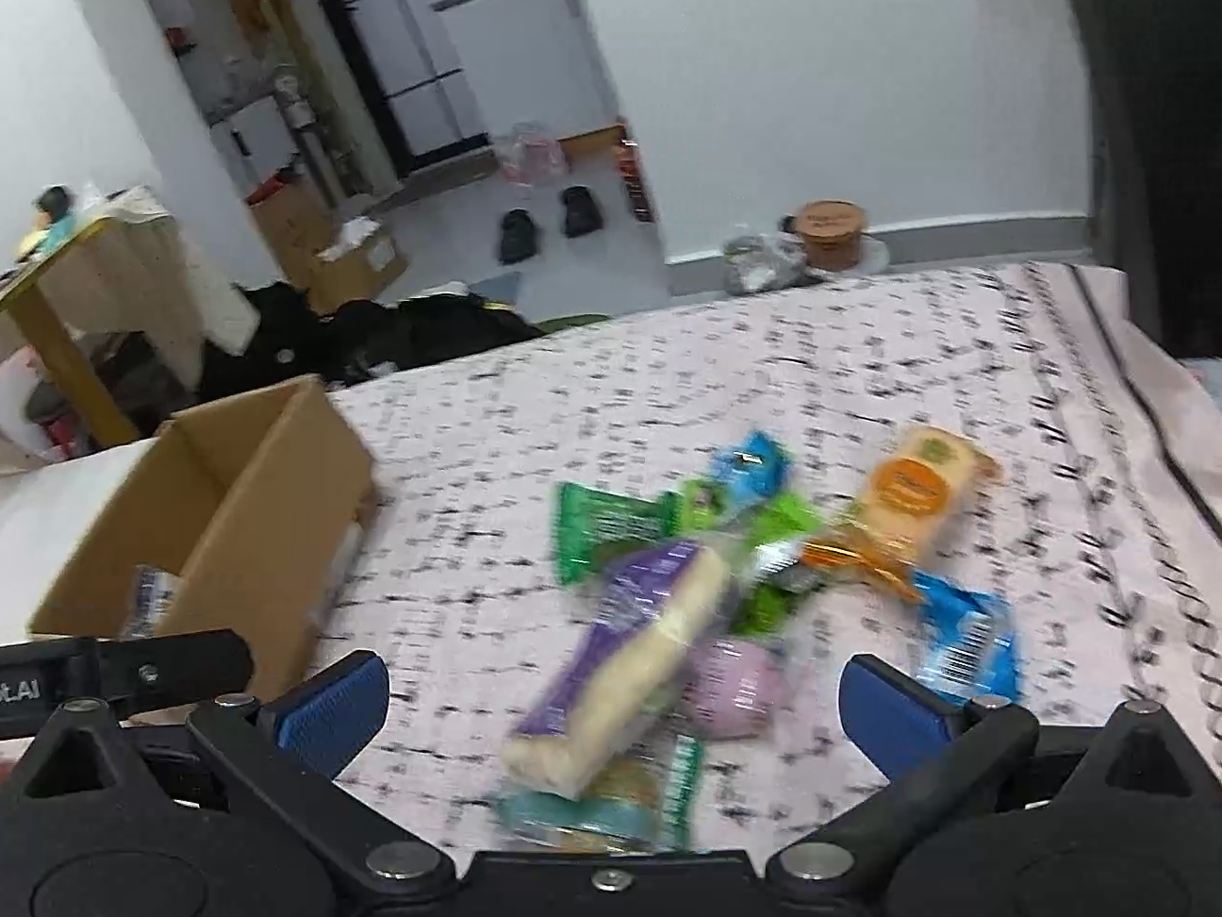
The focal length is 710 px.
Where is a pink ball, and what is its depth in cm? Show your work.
Location: (734, 688)
Edges: (726, 739), (739, 636)
Size in pixels = √((739 - 726)² + (739 - 636)²) = 104 px
True size ≈ 4.1 cm
Distance = focal length × true size / size in pixels = 710 × 4.1 / 104 = 28.0 cm
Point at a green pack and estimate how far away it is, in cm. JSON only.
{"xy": [607, 527], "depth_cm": 31.5}
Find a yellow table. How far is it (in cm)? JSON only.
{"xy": [65, 339], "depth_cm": 92.6}
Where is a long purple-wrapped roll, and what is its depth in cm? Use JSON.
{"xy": [640, 659], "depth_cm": 25.3}
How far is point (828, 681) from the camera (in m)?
0.247
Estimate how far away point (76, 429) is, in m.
1.334
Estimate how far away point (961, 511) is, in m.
0.272
